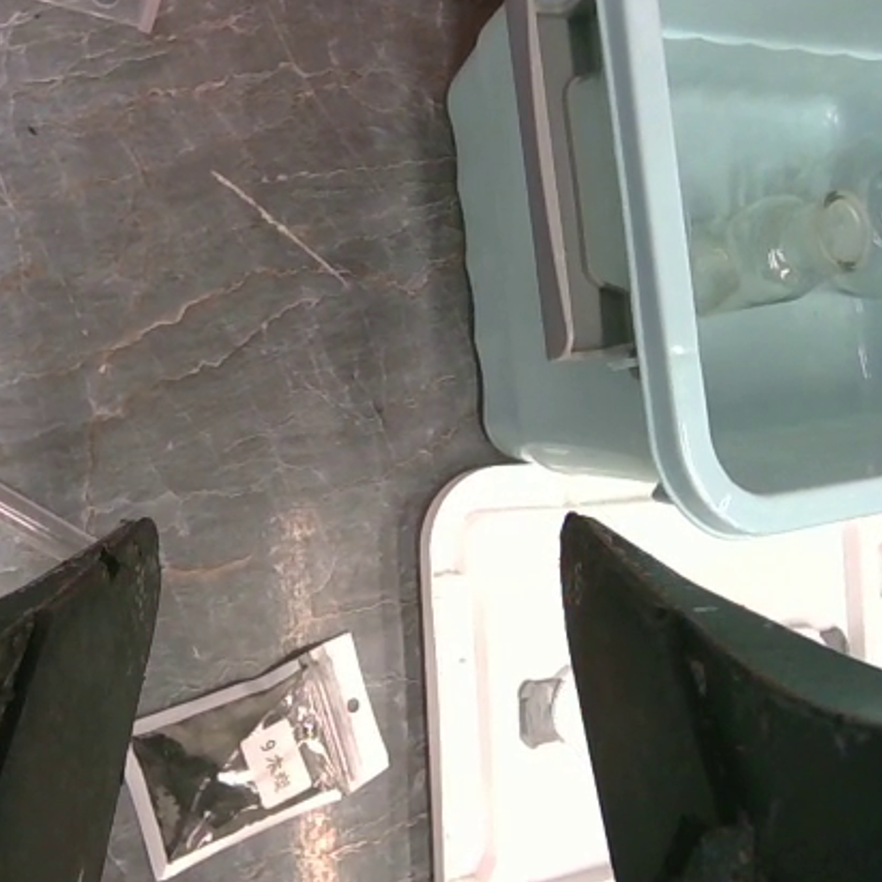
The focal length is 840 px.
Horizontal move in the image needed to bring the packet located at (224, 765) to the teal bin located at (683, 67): right.
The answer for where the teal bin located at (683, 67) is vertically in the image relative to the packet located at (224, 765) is up.
